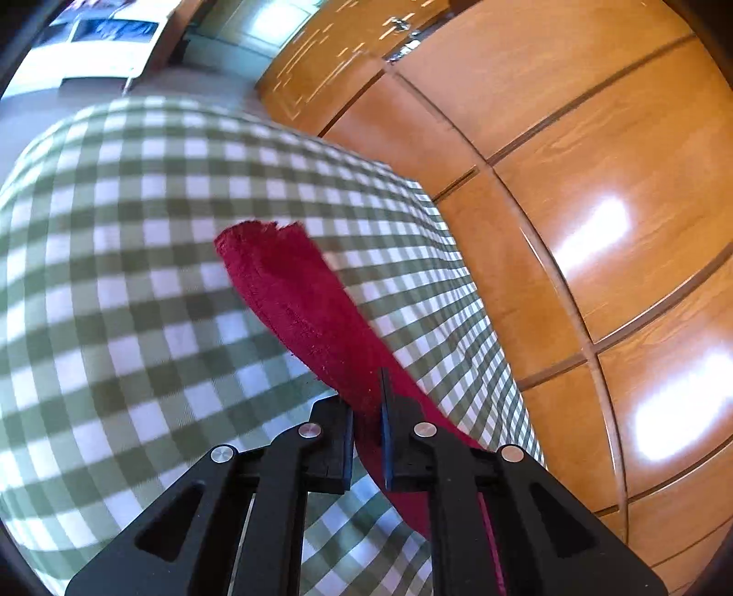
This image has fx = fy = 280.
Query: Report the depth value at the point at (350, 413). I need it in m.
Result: Its depth is about 0.087 meters.
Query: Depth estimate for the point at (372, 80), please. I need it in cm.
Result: Approximately 58.1 centimeters.
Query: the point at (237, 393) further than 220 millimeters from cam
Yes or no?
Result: No.
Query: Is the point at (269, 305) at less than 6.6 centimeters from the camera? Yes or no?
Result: No.
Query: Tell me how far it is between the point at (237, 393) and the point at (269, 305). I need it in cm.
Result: Around 5.8 centimeters, point to point.
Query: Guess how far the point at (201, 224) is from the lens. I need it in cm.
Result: Close to 15.3 centimeters.
